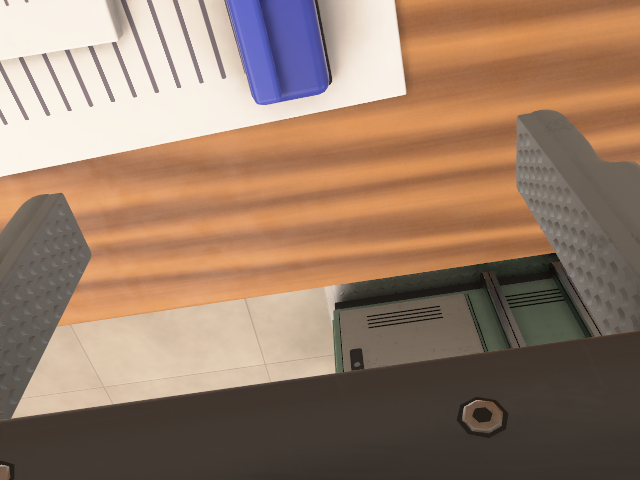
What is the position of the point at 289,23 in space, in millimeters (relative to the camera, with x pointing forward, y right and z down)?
(366, -18, -131)

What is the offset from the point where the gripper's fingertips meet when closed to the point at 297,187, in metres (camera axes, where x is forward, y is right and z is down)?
(0.330, -0.011, -0.029)

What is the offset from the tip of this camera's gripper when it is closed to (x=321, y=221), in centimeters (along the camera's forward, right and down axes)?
(34.8, 0.8, -0.2)

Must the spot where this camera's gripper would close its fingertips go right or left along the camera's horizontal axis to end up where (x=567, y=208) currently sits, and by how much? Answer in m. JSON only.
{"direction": "right", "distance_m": 0.055}

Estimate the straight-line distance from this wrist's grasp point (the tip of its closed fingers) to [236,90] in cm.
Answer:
30.0

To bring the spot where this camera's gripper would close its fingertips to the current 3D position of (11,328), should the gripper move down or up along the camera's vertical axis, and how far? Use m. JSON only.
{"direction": "down", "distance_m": 0.030}

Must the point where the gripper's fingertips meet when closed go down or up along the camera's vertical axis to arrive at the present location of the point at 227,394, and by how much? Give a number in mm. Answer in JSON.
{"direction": "down", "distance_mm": 30}

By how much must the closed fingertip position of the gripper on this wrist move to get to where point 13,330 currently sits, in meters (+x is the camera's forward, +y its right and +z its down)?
(-0.032, -0.053, 0.031)

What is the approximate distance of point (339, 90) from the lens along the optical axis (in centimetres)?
43.4

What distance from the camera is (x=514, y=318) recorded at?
3.801ft

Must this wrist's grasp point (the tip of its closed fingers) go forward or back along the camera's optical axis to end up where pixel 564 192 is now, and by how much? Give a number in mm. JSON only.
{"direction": "back", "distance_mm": 37}

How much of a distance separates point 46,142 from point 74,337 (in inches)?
48.23

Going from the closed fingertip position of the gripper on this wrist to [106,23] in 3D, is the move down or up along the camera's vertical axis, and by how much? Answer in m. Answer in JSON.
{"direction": "up", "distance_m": 0.126}

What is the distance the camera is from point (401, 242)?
1.685 feet

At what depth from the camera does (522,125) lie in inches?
5.45

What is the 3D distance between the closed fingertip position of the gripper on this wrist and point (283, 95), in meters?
0.253

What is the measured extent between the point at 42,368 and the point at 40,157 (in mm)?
1332

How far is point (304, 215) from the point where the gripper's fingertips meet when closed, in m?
0.344

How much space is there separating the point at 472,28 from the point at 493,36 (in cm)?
1.6

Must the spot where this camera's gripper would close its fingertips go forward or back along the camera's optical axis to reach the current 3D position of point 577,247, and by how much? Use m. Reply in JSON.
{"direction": "back", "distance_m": 0.037}
